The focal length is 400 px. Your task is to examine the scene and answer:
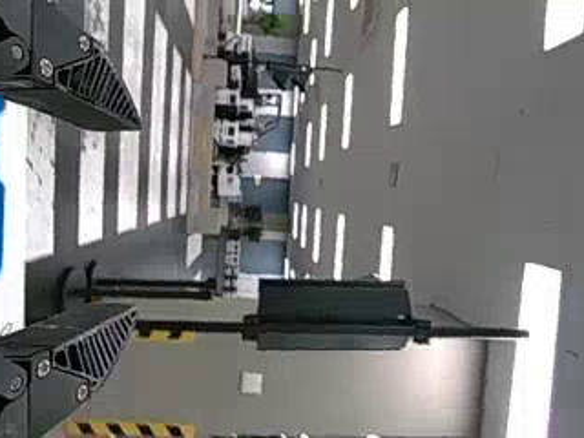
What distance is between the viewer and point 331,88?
8188 millimetres

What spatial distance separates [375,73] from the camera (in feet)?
17.991

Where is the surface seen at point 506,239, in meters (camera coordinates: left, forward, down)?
(-1.324, 2.497, 0.130)

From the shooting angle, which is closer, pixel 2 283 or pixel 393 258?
pixel 2 283

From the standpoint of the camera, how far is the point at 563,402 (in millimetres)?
1984

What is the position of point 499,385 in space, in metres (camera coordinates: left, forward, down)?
(-1.281, 2.495, 1.038)

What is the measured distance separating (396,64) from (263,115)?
9.093 m

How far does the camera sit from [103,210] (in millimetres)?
2862

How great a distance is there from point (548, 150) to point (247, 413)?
2324 millimetres

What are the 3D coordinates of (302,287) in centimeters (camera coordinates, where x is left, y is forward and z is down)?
(-4.3, 183.1, 31.6)

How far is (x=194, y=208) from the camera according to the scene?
6.905 meters

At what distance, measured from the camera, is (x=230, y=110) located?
9199 millimetres

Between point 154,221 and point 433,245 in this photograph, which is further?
point 154,221

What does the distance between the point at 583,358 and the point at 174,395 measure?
2196 mm

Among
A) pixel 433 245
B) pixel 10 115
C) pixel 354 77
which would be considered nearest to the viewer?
pixel 10 115

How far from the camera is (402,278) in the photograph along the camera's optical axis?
412.8 centimetres

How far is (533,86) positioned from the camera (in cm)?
230.2

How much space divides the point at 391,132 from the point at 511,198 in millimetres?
2419

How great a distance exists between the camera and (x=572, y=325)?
195.0cm

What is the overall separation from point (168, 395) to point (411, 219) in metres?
2.740

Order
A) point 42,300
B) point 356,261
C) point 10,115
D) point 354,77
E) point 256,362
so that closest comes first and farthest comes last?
point 10,115 → point 42,300 → point 256,362 → point 356,261 → point 354,77

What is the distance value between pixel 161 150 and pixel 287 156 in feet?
30.471
